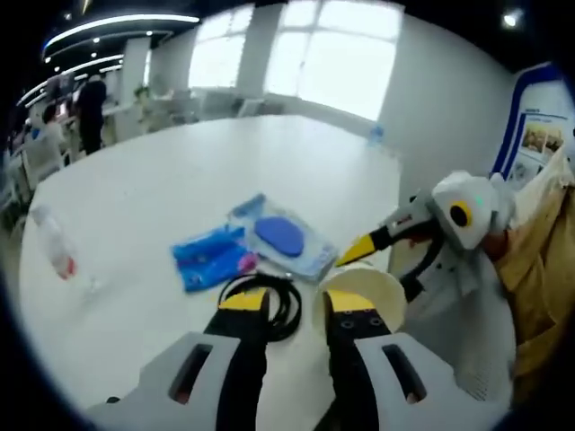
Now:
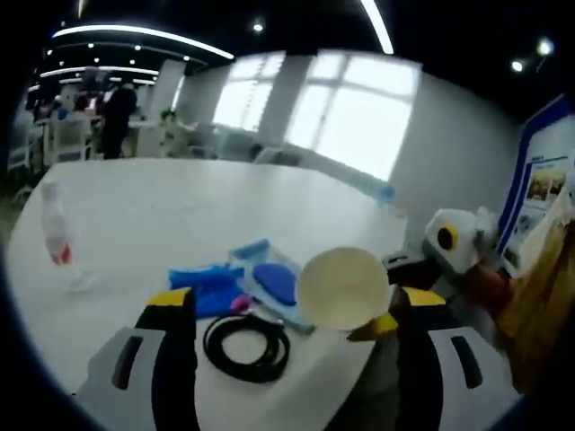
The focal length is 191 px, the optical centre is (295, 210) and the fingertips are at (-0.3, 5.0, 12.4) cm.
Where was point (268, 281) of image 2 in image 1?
[269, 236]
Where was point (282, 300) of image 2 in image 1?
[287, 252]
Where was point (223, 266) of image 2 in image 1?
[223, 229]
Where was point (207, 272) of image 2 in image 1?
[209, 239]
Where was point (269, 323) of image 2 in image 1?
[278, 279]
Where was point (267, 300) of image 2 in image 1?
[272, 255]
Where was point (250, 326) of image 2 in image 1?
[260, 284]
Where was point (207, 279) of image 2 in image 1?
[211, 246]
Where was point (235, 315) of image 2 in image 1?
[245, 276]
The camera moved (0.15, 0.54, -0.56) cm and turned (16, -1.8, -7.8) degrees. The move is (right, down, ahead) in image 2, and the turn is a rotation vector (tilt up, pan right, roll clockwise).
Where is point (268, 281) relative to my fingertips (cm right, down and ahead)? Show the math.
In image 1: (269, 236)
Lens distortion: small
Without the rotation = (269, 236) rotated by (-16, 1.8, 7.8) degrees = (266, 290)
Shift in y = 290 − 281 = 9 px, too small to triangulate
Estimated depth ≈ 33.3 cm
Right of the camera ≈ -5.0 cm
Down from the camera ≈ 13.0 cm
Offset = (right, down, depth) − fingertips = (-5.0, 13.0, 33.3) − (-0.3, 5.0, 12.4) = (-4.7, 8.0, 20.9) cm
If I closed now, would that point be between the fingertips? no
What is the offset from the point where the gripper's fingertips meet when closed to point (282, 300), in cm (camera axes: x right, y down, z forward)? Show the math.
In image 1: (287, 252)
Lens distortion: too large to triangulate
Estimated depth ≈ 30.2 cm
Right of the camera ≈ -2.2 cm
Down from the camera ≈ 15.4 cm
Offset = (right, down, depth) − fingertips = (-2.2, 15.4, 30.2) − (-0.3, 5.0, 12.4) = (-1.9, 10.4, 17.8) cm
If I closed now, would that point be between the fingertips? no
